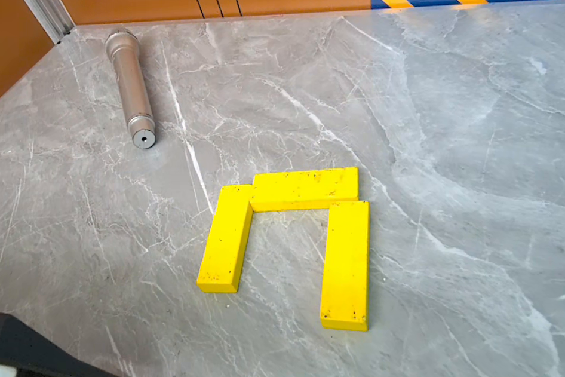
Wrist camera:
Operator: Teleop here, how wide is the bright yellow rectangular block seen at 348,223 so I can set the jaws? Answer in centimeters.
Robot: The bright yellow rectangular block seen at 348,223: about 3.0 centimeters.
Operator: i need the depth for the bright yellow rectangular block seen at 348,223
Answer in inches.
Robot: Maybe 11.9 inches.
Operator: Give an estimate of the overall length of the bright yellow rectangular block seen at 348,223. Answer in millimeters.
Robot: 90 millimeters, roughly.
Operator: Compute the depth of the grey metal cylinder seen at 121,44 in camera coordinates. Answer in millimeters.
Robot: Close to 556 millimeters.
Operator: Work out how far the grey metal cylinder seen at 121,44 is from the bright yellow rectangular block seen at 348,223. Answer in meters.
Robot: Roughly 0.413 meters.
